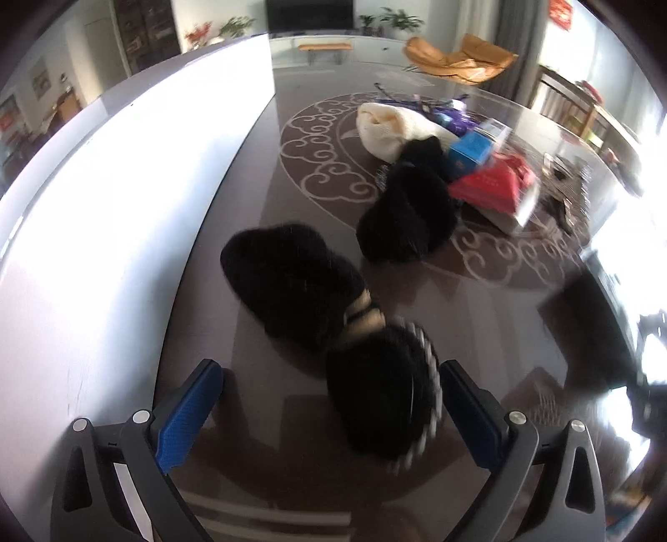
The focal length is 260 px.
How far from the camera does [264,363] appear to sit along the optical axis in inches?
5.48

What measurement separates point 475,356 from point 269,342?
0.126 meters

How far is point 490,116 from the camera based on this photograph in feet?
1.061

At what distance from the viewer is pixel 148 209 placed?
0.111 metres

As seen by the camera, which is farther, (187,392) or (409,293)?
(409,293)

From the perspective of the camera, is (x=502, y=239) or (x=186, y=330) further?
(x=502, y=239)

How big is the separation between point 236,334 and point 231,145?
0.188 meters

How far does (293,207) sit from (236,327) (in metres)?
0.104

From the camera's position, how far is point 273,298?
0.372 ft

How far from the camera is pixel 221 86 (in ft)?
0.526

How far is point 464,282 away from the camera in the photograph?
161 mm

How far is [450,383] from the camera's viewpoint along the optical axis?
0.098m

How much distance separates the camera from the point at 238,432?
0.392ft

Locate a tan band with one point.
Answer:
(364, 320)

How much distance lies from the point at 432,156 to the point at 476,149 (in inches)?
1.48

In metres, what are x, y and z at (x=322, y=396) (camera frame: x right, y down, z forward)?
(-0.002, 0.058, 0.130)

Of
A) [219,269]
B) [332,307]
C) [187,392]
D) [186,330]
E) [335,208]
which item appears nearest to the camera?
[187,392]

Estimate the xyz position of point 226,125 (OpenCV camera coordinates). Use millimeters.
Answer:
(-94, -153, 191)
